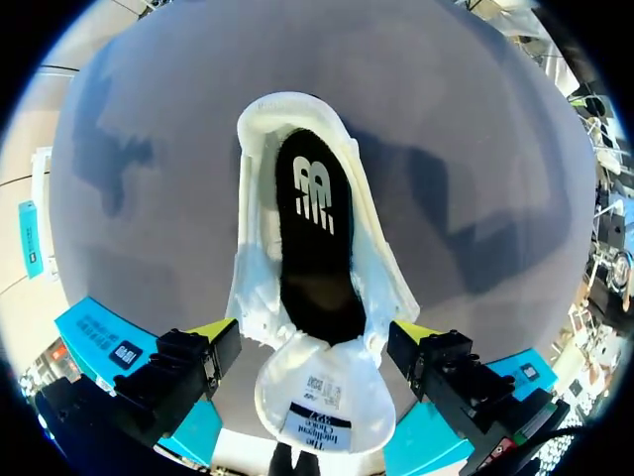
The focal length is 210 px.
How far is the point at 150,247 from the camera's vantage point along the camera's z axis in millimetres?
218

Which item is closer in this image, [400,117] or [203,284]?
[400,117]

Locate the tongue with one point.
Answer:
(319,398)

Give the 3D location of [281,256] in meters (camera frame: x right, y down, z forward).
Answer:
(-0.029, 0.011, 0.178)

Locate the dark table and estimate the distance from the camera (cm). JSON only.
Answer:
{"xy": [475, 149], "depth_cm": 17.0}

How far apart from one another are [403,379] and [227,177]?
372 millimetres

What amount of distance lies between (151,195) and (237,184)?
0.13 meters

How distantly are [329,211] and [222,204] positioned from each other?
0.386 feet

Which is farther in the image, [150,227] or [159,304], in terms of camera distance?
[159,304]

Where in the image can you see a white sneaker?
(369, 243)

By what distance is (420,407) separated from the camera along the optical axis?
0.854ft

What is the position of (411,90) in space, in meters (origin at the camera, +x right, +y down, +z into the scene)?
(0.101, -0.160, 0.160)

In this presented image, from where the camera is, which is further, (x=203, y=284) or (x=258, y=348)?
(x=258, y=348)

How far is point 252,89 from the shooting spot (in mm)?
167

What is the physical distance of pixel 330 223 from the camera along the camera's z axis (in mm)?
157

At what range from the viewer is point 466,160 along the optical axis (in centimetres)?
17.5

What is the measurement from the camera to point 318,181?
0.487ft

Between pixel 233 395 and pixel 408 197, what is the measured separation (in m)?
0.42

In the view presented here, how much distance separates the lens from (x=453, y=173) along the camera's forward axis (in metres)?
0.18

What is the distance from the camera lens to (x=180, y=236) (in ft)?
0.69
